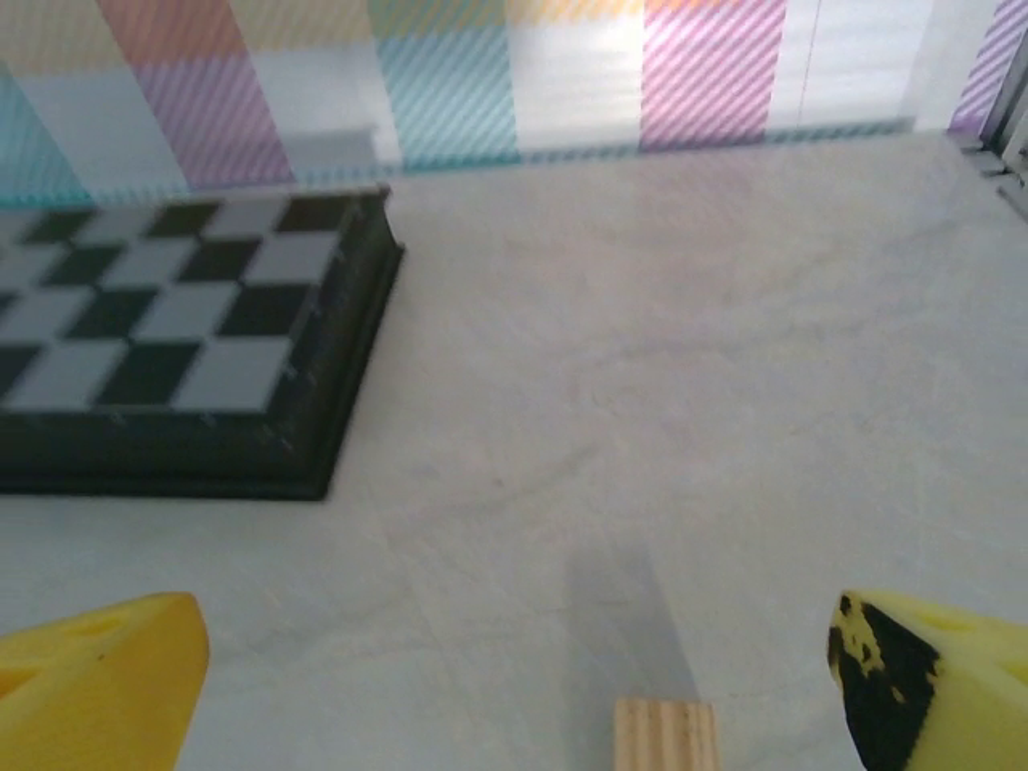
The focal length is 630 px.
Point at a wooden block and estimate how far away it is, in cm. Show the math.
Location: (659, 734)
Edges: (615, 734), (715, 734)
Apparent span = 715 − 615 = 100 px
Actual span ≈ 2.8 cm
Distance from the camera = focal length × actual span ÷ apparent span = 630 × 2.8 ÷ 100 = 17.6 cm
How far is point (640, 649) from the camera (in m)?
0.212
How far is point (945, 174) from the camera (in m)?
0.377
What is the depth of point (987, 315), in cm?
29.6
